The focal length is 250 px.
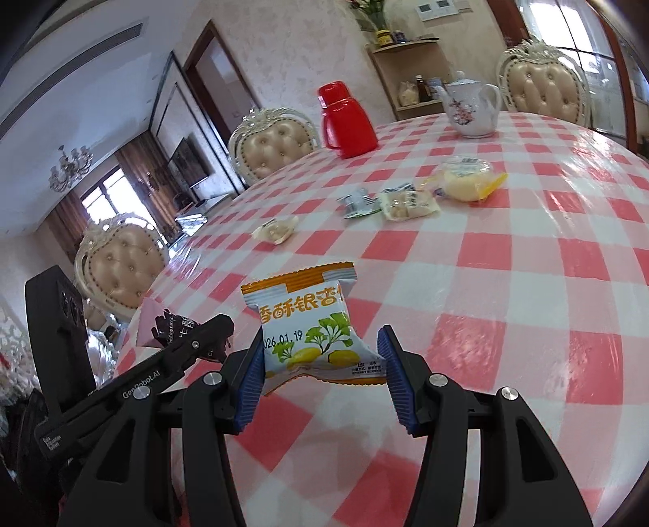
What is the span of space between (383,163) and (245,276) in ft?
1.293

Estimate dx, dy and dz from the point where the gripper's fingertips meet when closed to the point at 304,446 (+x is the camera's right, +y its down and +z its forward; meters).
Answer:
(-0.015, 0.086, 0.013)

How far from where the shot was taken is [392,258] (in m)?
0.261

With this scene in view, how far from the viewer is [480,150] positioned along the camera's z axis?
0.394 metres

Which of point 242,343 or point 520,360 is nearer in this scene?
point 520,360

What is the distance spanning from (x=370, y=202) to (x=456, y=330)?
0.784 ft

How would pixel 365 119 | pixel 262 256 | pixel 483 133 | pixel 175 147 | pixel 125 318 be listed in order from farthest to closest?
1. pixel 175 147
2. pixel 125 318
3. pixel 365 119
4. pixel 483 133
5. pixel 262 256

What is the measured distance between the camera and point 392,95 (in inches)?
41.85

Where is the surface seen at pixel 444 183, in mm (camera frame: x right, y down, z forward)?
(158, -115, 292)

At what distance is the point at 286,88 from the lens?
1.351 m

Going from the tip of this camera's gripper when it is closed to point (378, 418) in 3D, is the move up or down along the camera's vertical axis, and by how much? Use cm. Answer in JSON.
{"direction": "down", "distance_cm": 6.1}

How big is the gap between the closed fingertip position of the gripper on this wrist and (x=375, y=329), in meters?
0.084

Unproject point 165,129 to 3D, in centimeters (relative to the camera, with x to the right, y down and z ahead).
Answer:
(-270.9, -238.6, 309.2)

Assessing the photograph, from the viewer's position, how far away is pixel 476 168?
0.838 ft

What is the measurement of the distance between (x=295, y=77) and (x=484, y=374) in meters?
1.737

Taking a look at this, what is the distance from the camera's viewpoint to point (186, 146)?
2879 millimetres

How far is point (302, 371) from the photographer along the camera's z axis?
10.0cm

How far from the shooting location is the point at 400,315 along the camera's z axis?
20.0 cm

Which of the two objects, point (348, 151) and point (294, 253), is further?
point (348, 151)

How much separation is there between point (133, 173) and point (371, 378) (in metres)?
5.709

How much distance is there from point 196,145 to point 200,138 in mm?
245

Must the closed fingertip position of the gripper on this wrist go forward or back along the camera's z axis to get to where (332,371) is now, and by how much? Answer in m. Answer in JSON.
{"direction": "back", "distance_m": 0.029}

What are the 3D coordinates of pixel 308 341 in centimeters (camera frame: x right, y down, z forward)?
(-0.7, 3.0, 10.2)

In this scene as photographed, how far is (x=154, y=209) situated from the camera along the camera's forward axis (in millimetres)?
4170

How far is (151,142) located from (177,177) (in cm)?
113.2

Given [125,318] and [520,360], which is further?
[125,318]

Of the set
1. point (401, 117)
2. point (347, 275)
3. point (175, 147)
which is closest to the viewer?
point (347, 275)
